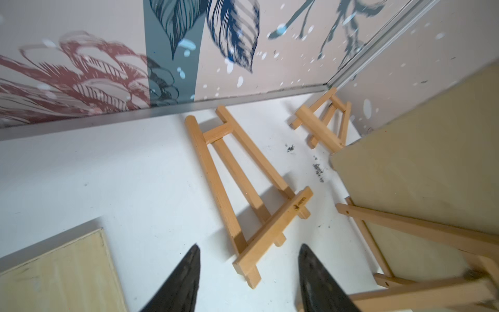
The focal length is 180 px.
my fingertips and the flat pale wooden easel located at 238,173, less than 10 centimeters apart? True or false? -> False
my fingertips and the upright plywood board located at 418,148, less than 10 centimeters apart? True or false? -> False
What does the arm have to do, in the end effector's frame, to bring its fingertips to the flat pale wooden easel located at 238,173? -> Left by 1.8 centimeters, then down by 9.2 centimeters, then forward by 21.2 centimeters
